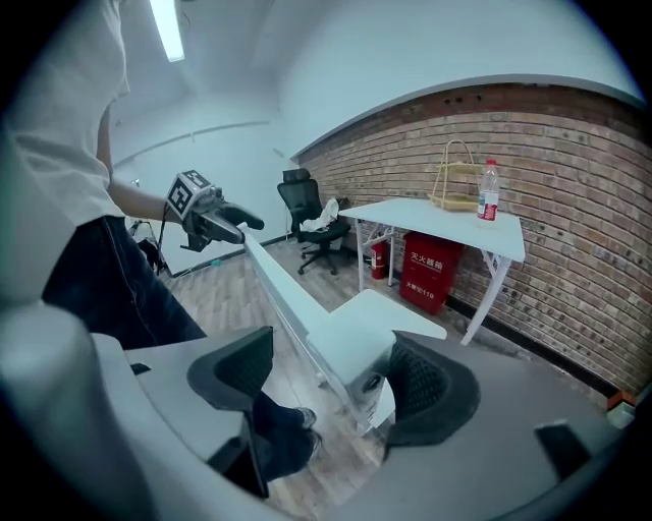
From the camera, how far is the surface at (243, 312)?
Approximately 1.25 m.
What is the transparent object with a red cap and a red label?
A plastic bottle.
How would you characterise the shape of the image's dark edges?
Curved dark vignetting at the corners.
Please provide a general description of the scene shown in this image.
The image shows an indoor room with a wood-look floor, white walls and a section of brick wall, viewed past a gripper in the foreground. A person in dark jeans stands on the left, and a long white object extends between the gripper and a dark device near the person's hand. A white table, a black office chair and a red box are visible in the background.
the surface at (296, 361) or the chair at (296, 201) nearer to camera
The surface at (296, 361).
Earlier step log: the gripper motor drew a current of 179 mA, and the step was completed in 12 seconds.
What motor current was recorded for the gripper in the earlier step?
The gripper motor drew a current of 179 mA.
